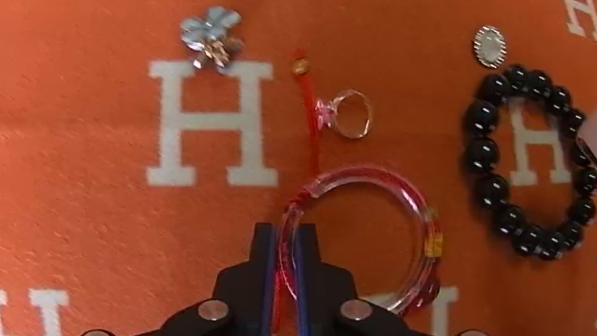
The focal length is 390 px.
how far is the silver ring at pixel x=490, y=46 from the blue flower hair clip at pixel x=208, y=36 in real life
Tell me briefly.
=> Looks like 125 mm.
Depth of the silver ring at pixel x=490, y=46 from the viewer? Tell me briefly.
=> It's roughly 159 mm from the lens.
